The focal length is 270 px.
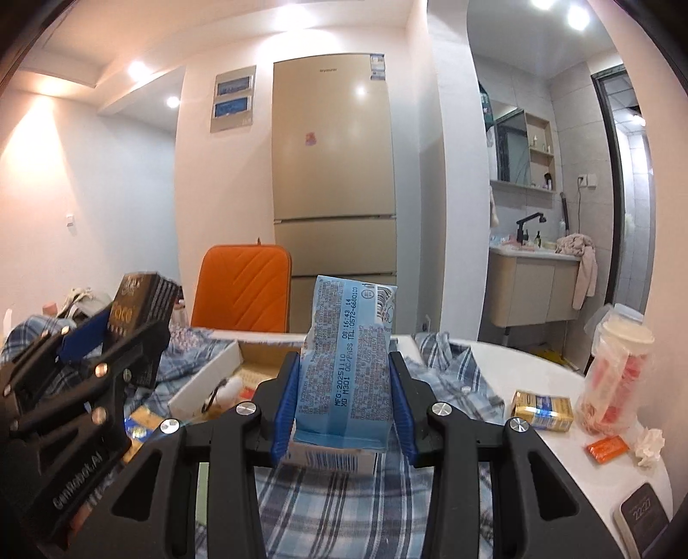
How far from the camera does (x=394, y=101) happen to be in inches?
53.95

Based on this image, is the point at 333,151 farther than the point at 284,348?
Yes

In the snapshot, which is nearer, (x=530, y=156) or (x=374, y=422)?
(x=374, y=422)

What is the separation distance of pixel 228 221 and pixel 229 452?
176.2cm

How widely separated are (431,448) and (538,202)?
208.2cm

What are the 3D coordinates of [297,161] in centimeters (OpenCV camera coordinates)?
(-19.5, -54.3, 101.4)

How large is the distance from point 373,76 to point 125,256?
302.4 cm

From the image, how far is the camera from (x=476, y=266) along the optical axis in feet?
3.872

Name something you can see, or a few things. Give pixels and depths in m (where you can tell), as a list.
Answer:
- crumpled tissue (649, 445)
- black pack (138, 310): 0.110 m
- orange sachet (609, 449)
- gold pack (544, 411): 0.225 m
- white table (579, 462)
- clear jar (615, 370)

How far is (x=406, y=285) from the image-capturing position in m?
1.697

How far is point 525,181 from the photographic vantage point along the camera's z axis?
1.403 m

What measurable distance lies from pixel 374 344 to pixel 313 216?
3.397 feet

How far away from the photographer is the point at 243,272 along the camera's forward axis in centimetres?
62.1

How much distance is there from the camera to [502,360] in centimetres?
39.2

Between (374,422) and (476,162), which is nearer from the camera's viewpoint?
(374,422)

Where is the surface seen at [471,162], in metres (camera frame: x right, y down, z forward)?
(0.607, -0.610, 1.049)

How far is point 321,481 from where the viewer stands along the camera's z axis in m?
0.203

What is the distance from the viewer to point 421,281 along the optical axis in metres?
1.628
